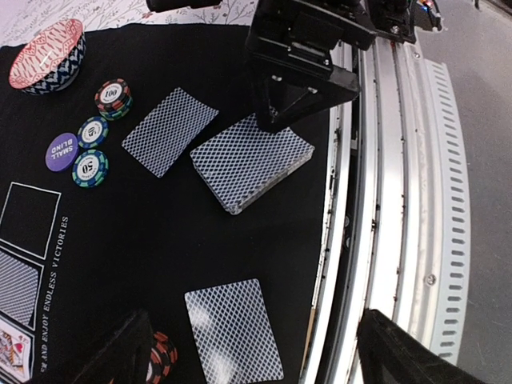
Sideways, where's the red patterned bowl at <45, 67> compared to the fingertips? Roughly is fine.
For the red patterned bowl at <45, 67>: 29 centimetres left.
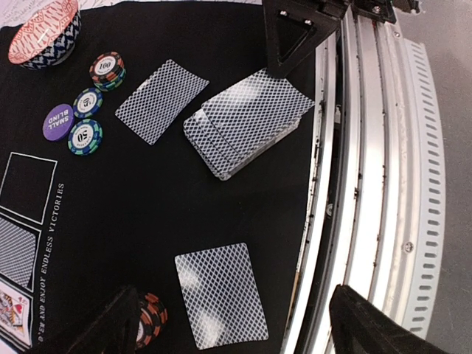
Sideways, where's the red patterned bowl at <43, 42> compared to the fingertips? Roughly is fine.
For the red patterned bowl at <43, 42>: 28 centimetres left.
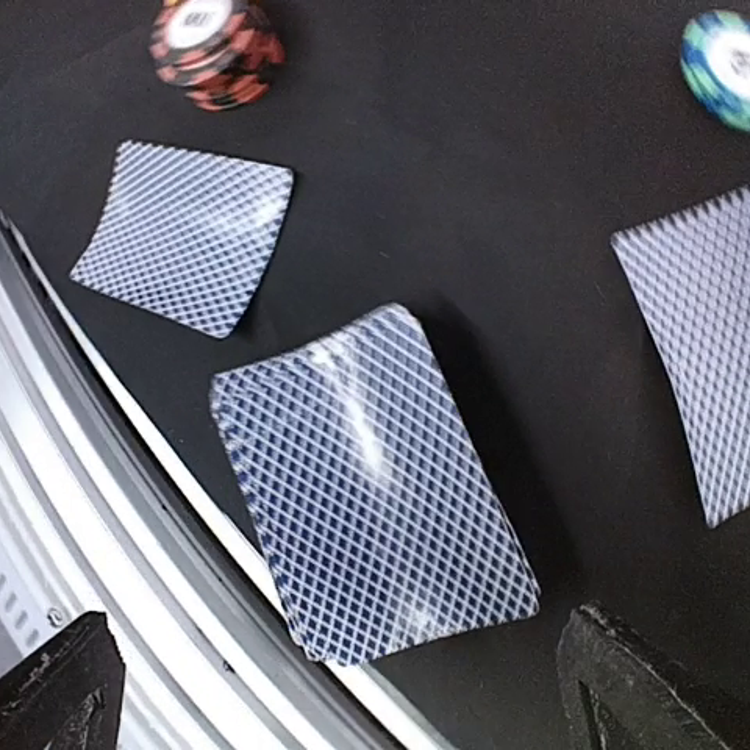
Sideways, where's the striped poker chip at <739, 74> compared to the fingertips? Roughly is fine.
For the striped poker chip at <739, 74>: 13 centimetres right.
